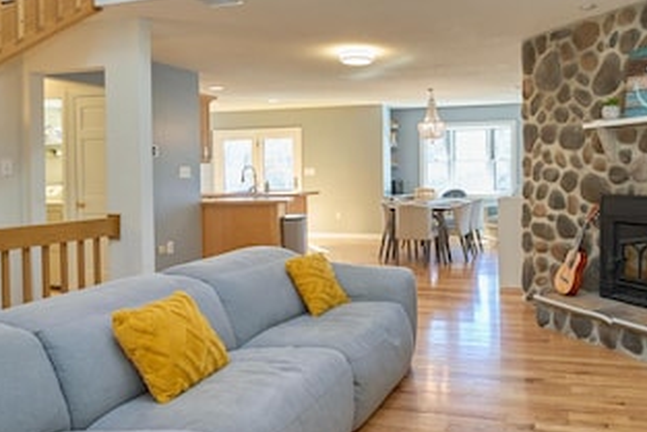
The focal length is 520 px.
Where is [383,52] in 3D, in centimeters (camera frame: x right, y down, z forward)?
(60, -156, 486)

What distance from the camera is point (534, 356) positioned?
3.13 meters

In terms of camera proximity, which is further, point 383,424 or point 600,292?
point 600,292

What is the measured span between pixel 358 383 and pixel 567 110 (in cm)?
274

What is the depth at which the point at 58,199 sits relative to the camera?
6.85m

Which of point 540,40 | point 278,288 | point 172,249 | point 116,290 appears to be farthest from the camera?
point 172,249

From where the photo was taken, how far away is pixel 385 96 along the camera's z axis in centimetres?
800

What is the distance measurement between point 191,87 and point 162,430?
4833mm

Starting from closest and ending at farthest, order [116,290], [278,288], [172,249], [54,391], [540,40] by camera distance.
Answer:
[54,391], [116,290], [278,288], [540,40], [172,249]

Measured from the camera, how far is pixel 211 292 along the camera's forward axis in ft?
8.51

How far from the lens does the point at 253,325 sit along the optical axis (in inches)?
107

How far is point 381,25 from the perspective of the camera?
12.9ft

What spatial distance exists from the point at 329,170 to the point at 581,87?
6.04m

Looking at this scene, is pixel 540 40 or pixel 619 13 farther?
pixel 540 40

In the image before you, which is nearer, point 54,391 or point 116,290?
point 54,391

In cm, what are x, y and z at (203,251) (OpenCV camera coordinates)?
(-122, 36, 634)

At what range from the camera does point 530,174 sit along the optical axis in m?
4.22

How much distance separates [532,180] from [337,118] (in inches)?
214

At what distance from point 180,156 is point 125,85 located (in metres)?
1.81

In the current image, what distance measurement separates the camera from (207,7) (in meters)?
3.68

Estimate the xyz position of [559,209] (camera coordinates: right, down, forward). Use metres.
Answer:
(1.92, -0.04, 3.91)

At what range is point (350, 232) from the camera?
9351 millimetres

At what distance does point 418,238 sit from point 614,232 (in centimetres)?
312
